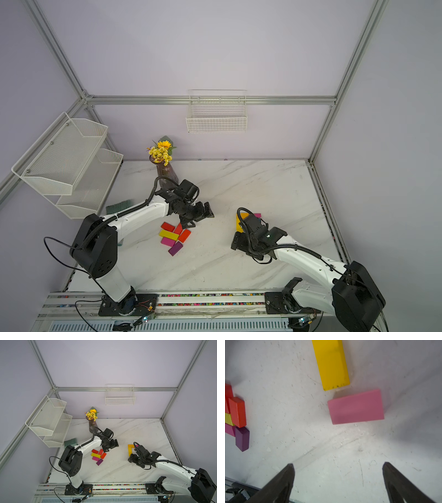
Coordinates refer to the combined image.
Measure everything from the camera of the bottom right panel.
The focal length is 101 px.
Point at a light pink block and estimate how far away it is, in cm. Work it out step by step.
Position in the image: (356, 407)
Opposite edges: (329, 413), (382, 403)
Size in pixels = √((382 − 329)² + (413 − 403)²) = 54 px
True size ≈ 6.0 cm
Depth = focal length × true size / size in pixels = 101 × 6.0 / 54 = 11.2 cm
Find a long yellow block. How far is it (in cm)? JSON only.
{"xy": [330, 355], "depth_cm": 10.8}
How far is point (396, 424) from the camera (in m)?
0.114
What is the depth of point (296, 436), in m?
0.183
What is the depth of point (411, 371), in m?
0.097
